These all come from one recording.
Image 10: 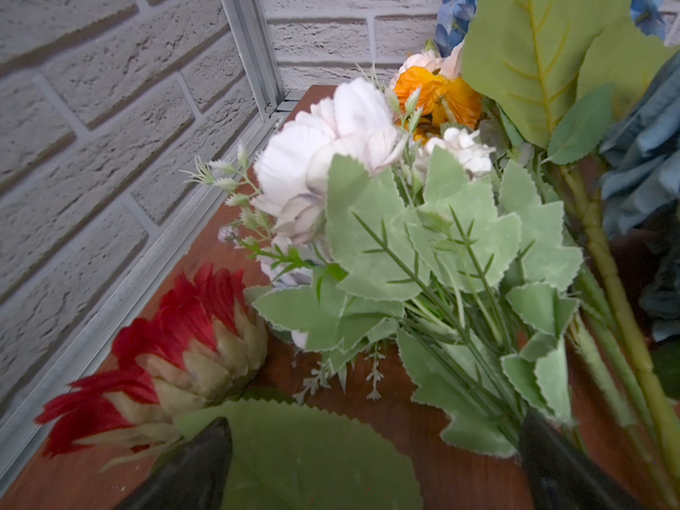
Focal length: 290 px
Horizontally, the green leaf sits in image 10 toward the right.
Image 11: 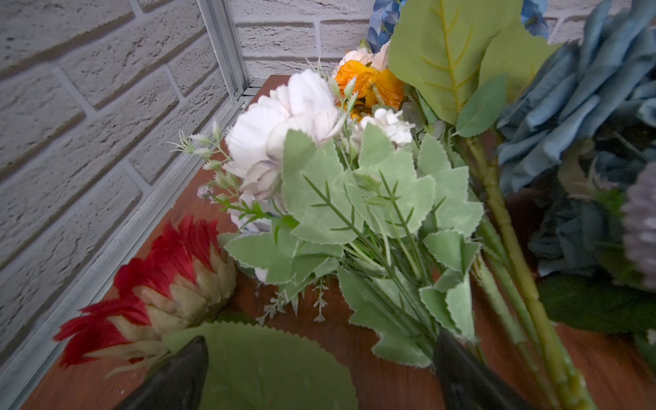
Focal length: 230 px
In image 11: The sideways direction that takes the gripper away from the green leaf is left.
